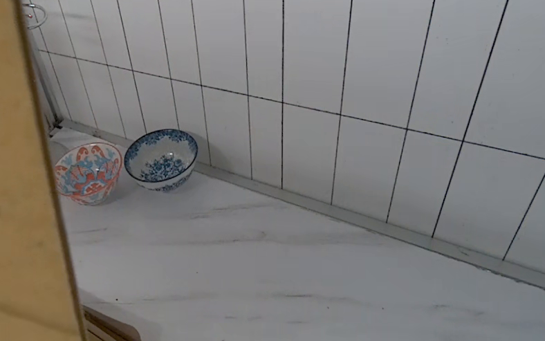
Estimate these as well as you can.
(1) Please report the distance between the lens and the point at x=456, y=294. [centimeters] Number only.
Solution: 61.3
(2) What's the straight distance from the point at x=189, y=43 over to the point at x=95, y=200? [centimeters] Number only.
Solution: 27.0
(3) If I drew a straight line from the point at x=297, y=270 to the point at x=496, y=210, how long would it be? [centimeters] Number only.
Solution: 22.6
(4) Estimate depth: the point at x=131, y=192. [centimeters] Number only.
Solution: 74.1
(5) Report the depth value at the point at x=189, y=43. [centimeters] Number only.
Solution: 66.2
(6) Please tell me the depth of the point at x=297, y=270 as seen from the camera. [centimeters] Number only.
Solution: 63.6
